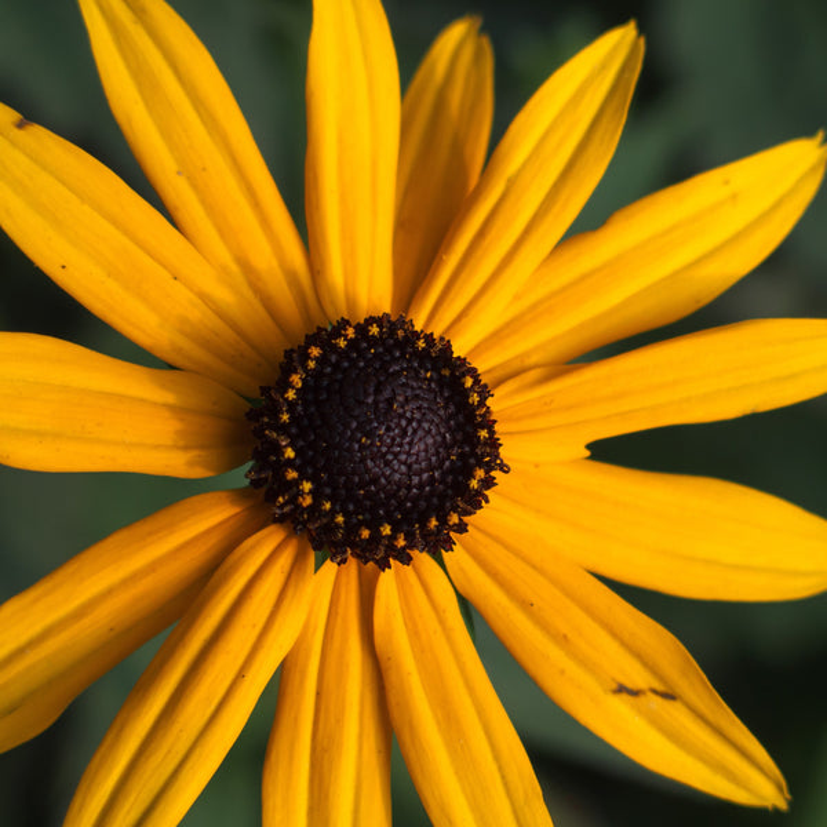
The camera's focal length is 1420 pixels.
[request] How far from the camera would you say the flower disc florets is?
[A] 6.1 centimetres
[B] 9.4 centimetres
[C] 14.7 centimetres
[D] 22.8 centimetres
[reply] [B]
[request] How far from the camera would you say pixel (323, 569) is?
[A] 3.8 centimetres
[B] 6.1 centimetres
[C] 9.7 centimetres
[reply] [C]
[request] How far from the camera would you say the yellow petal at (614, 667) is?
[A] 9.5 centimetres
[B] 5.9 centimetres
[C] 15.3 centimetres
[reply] [A]
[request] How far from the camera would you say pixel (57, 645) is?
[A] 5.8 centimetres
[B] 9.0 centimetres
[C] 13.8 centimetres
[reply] [B]
